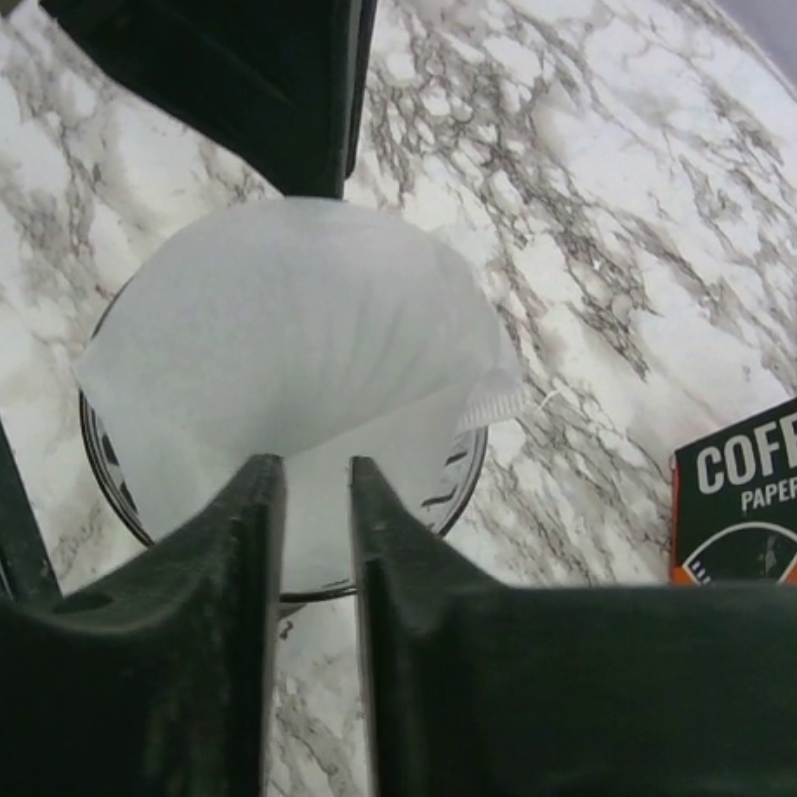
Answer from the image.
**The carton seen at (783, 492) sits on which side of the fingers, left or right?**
Right.

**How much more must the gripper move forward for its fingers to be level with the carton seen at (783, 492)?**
Around 9.8 centimetres.

